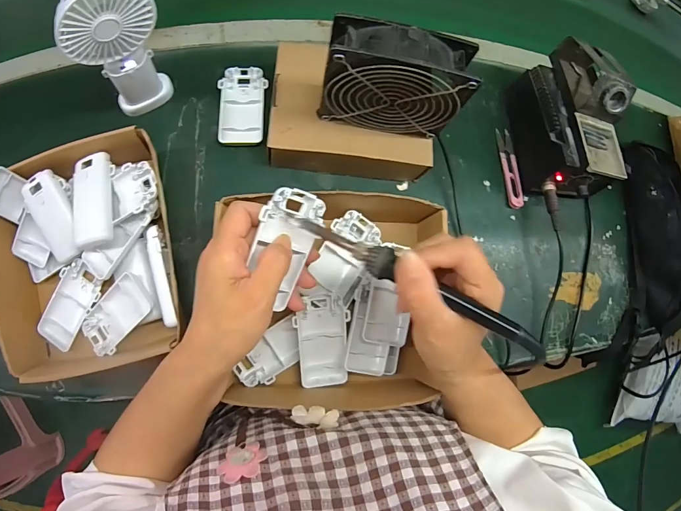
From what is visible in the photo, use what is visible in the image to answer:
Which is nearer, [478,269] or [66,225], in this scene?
[478,269]

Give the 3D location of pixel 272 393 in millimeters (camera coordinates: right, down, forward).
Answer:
(-64, 133, 370)

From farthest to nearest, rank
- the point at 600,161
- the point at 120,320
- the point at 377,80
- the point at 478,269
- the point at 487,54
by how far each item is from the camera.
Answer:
the point at 487,54 > the point at 600,161 > the point at 120,320 > the point at 377,80 > the point at 478,269

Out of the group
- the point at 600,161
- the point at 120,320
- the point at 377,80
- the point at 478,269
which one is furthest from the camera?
the point at 600,161

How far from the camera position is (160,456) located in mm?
280

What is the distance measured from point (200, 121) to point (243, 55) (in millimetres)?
95

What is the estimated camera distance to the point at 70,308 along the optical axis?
0.353 metres

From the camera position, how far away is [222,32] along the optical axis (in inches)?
16.82

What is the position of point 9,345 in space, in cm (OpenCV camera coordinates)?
(-32.0, 8.5, 28.8)

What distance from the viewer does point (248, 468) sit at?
0.838ft

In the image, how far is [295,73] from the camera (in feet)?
1.246

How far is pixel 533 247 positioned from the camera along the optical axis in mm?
466

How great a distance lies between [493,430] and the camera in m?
0.346

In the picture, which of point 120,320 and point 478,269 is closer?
point 478,269

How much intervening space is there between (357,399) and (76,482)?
0.964 ft

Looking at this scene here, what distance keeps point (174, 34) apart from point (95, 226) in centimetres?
26.6

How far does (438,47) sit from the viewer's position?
0.939 ft

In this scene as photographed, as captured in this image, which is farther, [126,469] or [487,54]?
[487,54]

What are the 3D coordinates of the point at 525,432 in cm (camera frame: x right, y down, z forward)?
(19.5, 17.8, 35.6)

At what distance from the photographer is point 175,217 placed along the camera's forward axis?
1.306 feet

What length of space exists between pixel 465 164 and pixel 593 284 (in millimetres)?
252

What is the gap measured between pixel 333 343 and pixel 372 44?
0.273 metres

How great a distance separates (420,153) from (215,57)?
25.8cm
